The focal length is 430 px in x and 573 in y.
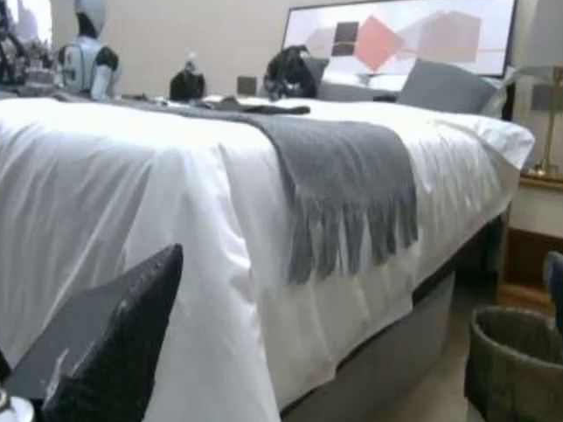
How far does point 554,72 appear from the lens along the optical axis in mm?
1711

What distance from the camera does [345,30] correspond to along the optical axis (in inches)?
95.61

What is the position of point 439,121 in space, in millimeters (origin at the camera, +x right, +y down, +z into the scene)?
(583, -248, 1556)

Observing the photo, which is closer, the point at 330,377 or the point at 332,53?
the point at 330,377

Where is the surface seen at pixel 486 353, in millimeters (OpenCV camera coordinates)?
(388, 201, 768)

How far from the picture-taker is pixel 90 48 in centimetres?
259.0

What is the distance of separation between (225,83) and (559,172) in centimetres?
210.5

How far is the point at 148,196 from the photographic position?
1.577ft

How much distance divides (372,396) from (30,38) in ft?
12.126

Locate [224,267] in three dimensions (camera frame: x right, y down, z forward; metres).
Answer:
(-0.056, 0.043, 0.430)

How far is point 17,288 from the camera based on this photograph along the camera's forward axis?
2.012 ft

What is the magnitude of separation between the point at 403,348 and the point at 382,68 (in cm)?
147.0

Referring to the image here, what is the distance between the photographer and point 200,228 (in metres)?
0.447

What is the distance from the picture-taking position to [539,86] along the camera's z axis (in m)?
1.896

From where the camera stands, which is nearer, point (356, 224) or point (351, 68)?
point (356, 224)

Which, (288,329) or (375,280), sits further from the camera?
(375,280)

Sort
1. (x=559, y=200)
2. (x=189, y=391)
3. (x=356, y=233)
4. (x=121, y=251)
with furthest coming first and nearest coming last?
1. (x=559, y=200)
2. (x=356, y=233)
3. (x=121, y=251)
4. (x=189, y=391)

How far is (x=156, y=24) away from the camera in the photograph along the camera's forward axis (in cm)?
340.8

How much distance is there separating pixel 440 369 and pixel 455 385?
0.086 meters

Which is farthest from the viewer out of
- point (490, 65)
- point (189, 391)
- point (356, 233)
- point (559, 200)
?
point (490, 65)

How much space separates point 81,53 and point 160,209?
7.925 feet

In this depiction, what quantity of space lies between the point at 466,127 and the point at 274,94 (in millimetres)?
891

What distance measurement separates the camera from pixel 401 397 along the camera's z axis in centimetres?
109.9
